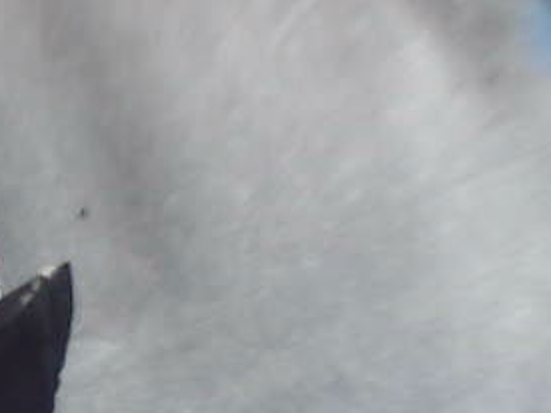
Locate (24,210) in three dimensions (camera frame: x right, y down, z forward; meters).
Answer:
(-0.095, 0.001, 0.355)

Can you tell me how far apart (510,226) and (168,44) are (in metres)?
0.181

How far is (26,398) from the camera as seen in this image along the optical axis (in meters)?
0.120

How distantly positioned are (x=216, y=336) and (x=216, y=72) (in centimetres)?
11.6

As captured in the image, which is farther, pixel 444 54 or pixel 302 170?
pixel 444 54

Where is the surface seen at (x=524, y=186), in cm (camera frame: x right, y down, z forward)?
(12.2, -1.0, 44.0)

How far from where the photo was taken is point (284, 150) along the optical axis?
401 millimetres

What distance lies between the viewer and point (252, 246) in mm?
381

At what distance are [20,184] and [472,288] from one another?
20.0 cm

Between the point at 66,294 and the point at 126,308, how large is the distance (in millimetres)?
218

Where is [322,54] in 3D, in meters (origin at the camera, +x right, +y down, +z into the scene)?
(0.022, -0.072, 0.425)

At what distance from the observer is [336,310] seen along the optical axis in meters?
0.386

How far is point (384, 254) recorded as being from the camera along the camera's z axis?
1.317ft

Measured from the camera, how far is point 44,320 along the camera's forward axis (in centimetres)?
12.4

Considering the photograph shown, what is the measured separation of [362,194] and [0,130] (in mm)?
155

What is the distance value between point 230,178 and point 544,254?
15.8cm

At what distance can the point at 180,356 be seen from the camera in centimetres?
35.8

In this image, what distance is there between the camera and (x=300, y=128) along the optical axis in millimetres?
407

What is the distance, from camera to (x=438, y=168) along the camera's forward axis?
0.426 meters

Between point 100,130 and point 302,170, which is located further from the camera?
point 302,170

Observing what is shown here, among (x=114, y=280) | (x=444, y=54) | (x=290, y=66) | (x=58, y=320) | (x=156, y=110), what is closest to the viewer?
(x=58, y=320)

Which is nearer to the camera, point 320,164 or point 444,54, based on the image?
point 320,164

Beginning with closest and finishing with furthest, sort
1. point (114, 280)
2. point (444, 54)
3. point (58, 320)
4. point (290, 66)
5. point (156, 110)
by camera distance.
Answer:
1. point (58, 320)
2. point (114, 280)
3. point (156, 110)
4. point (290, 66)
5. point (444, 54)
